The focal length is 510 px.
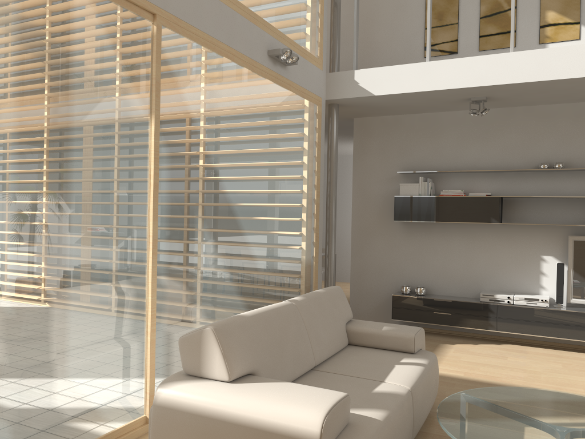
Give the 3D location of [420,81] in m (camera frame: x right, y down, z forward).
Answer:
(1.32, -1.42, 5.22)

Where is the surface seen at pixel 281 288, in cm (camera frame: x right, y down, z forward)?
(-10, 66, 484)

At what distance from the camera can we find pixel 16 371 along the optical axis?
2424 mm

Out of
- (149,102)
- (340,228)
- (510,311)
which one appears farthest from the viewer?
(340,228)

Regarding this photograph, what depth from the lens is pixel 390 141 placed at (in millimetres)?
6481

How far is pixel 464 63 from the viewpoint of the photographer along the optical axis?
5032 mm

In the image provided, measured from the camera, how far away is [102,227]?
2882mm

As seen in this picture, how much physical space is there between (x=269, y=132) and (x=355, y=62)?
1.66 m

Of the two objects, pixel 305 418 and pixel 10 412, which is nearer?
pixel 305 418

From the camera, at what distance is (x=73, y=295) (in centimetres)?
271

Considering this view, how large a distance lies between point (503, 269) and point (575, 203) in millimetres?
1055

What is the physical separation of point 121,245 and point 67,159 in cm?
61

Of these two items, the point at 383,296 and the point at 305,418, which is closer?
the point at 305,418

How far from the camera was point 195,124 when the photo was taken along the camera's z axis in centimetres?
359

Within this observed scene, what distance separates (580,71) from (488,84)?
2.54 ft

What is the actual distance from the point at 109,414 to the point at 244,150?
2.21 m

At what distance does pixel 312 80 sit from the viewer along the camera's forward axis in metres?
5.37

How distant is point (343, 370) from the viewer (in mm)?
3209

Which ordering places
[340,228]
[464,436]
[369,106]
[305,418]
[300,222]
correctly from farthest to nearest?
[340,228]
[369,106]
[300,222]
[464,436]
[305,418]

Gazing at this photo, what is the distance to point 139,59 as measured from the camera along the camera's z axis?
311cm

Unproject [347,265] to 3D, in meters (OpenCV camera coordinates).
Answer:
(1.16, 0.98, 10.76)

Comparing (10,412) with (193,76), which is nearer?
(10,412)

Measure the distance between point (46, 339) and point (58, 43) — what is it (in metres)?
1.51
